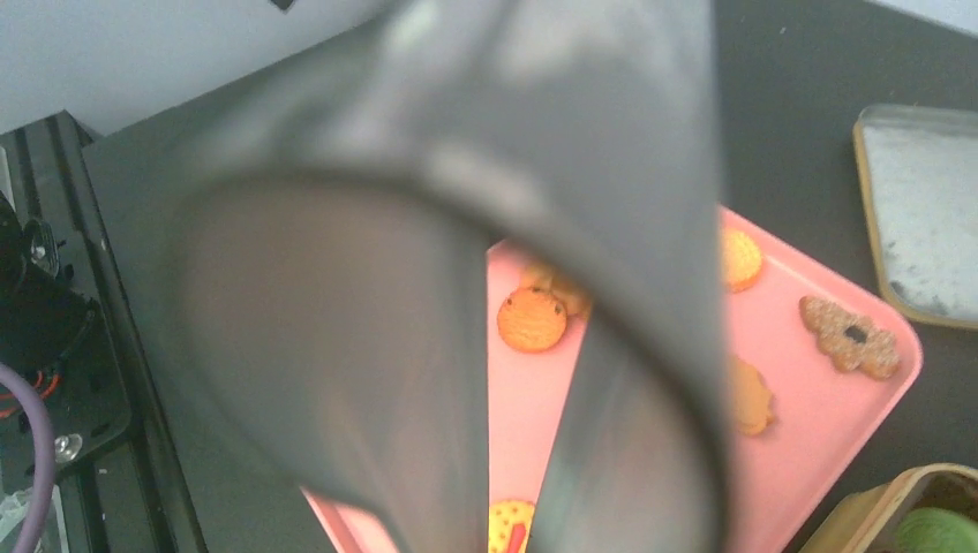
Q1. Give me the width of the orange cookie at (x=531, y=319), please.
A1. Around 1.6 in.

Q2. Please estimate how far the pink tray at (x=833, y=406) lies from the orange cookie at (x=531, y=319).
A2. Around 6.5 in.

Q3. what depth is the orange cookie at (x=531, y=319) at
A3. Around 11.5 in.

